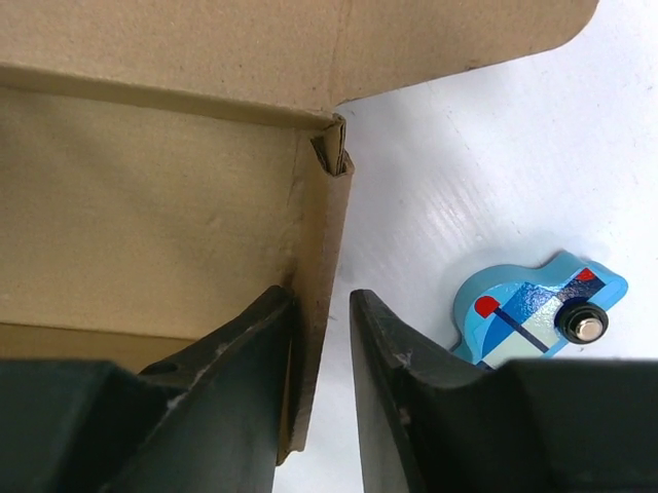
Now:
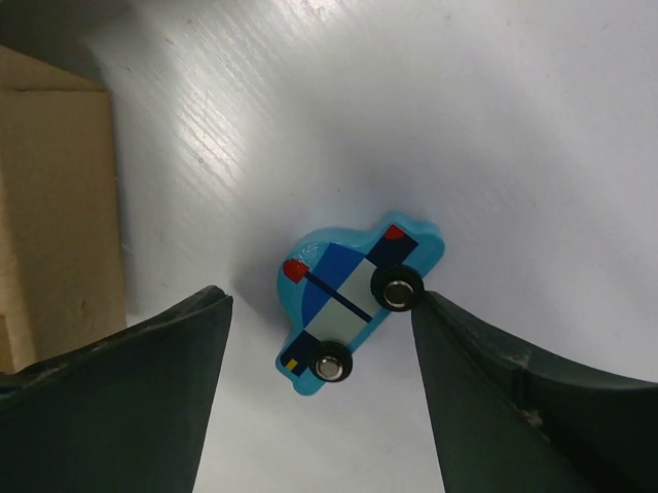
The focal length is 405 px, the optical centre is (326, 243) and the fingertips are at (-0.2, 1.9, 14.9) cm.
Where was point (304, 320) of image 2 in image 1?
[484, 351]
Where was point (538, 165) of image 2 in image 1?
out of view
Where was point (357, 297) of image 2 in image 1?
[539, 330]
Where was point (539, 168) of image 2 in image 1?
out of view
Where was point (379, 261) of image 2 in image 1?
[567, 299]
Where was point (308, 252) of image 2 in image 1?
[500, 290]
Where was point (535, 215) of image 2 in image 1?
out of view
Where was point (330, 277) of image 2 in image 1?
[517, 312]
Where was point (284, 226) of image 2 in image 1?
[462, 262]
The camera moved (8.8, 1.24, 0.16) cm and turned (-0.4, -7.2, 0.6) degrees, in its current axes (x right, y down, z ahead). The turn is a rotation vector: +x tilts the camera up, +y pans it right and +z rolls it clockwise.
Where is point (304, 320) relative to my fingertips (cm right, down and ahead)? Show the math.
Match in image 1: (484, 351)
Lens distortion: small
With the camera's turn undone = (484, 351) rotated by (0.4, 7.2, -0.6) degrees = (547, 352)
Shift in x = 547 − 304 = 243 px
Pixels from centre = 547 − 326 = 221 px
Depth = (focal length × move right − pixels from centre × move ahead) ÷ shift = (405 × 8.8 − 221 × 0.16) ÷ 243 = (3564 − 35.36) ÷ 243 = 3528.64 ÷ 243 = 14.5 cm
Right of the camera = (x − centre x) × depth ÷ focal length = (304 − 326) × 14.5 ÷ 405 = -0.8 cm
Down from the camera = (y − centre y) × depth ÷ focal length = (320 − 243) × 14.5 ÷ 405 = 2.8 cm
Offset = (right, down, depth) − fingertips = (-0.8, 2.8, 14.5) − (-0.2, 1.9, 14.9) = (-0.6, 0.9, -0.4) cm
Is that point where the fingertips would close? yes
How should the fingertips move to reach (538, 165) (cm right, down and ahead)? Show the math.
Match in image 1: out of view, so can't triangulate
Estimated depth ≈ 13.4 cm
Right of the camera = (x − centre x) × depth ÷ focal length = (538 − 326) × 13.4 ÷ 405 = 7.0 cm
Down from the camera = (y − centre y) × depth ÷ focal length = (165 − 243) × 13.4 ÷ 405 = -2.6 cm
Offset = (right, down, depth) − fingertips = (7.0, -2.6, 13.4) − (-0.2, 1.9, 14.9) = (7.2, -4.5, -1.5) cm
Is that point where the fingertips would close? no
